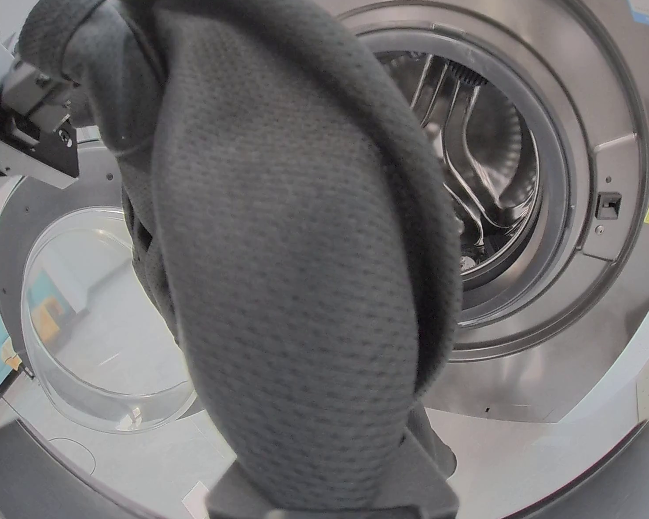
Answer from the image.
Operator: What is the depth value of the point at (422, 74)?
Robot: It's 0.318 metres away.
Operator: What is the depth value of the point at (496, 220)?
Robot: It's 0.408 metres away.
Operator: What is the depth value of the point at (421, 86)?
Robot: It's 0.327 metres away.
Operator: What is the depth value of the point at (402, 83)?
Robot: It's 0.348 metres away.
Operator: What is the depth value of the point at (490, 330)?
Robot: It's 0.229 metres away.
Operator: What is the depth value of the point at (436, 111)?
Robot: It's 0.335 metres away.
